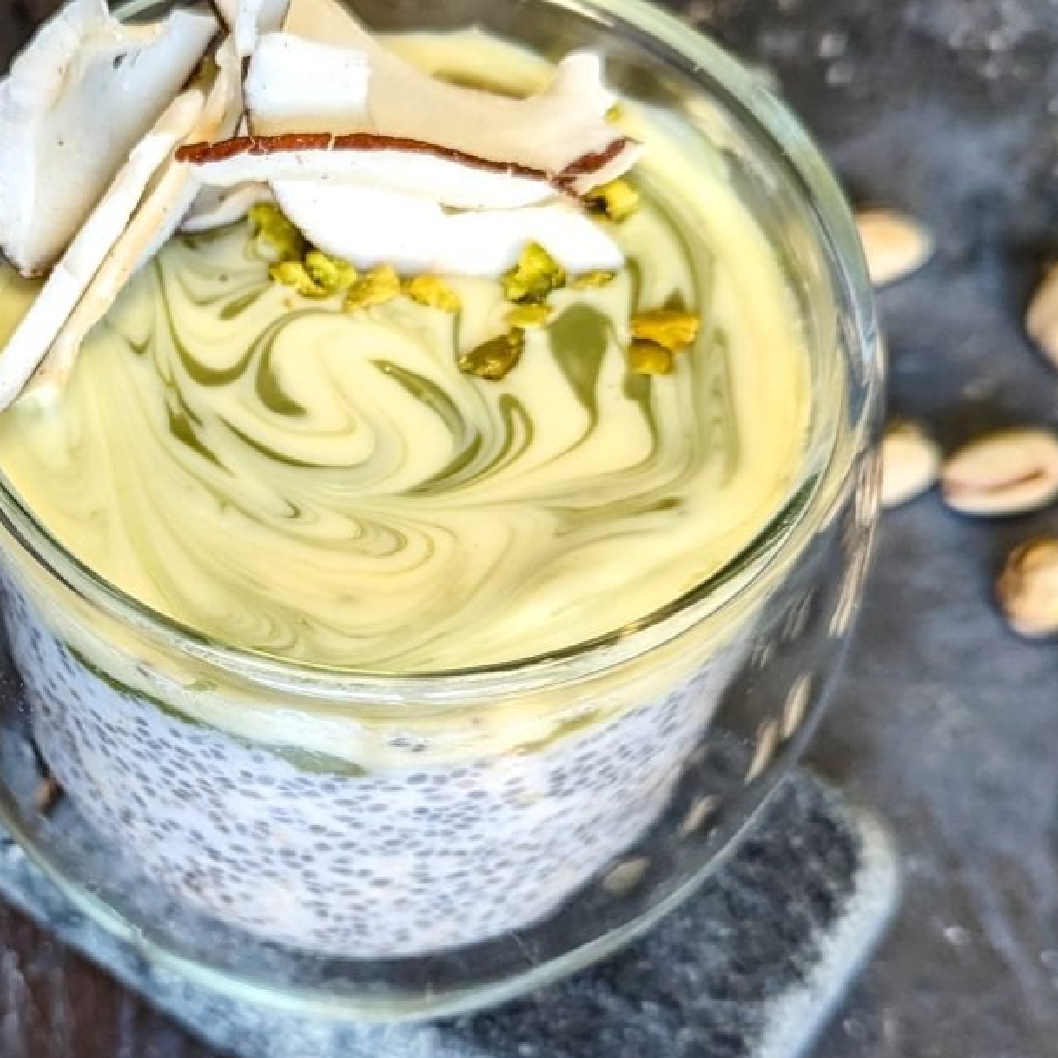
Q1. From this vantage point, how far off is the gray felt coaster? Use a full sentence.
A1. Looking through the camera, the gray felt coaster is about 357 mm away.

